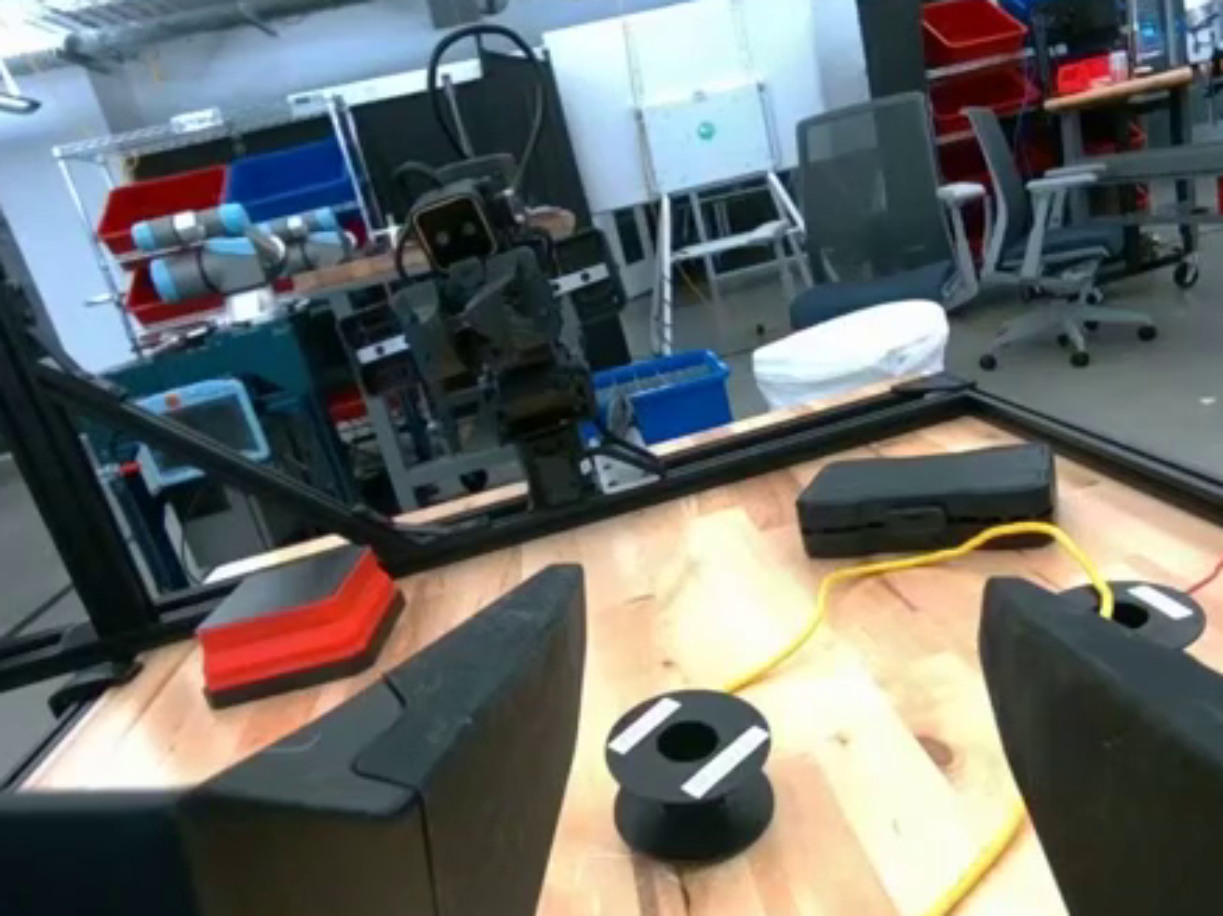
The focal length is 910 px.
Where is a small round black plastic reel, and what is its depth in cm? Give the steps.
Position in the image: (691, 738)
Endpoints: (685, 690), (693, 860)
Size in the image = √((693 - 685)² + (860 - 690)²) = 170 px
True size ≈ 6.9 cm
Distance from the camera = focal length · true size / size in the image = 910 · 6.9 / 170 = 36.9 cm
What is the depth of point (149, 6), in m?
4.467
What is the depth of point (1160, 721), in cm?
7.2
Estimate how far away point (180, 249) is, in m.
2.335
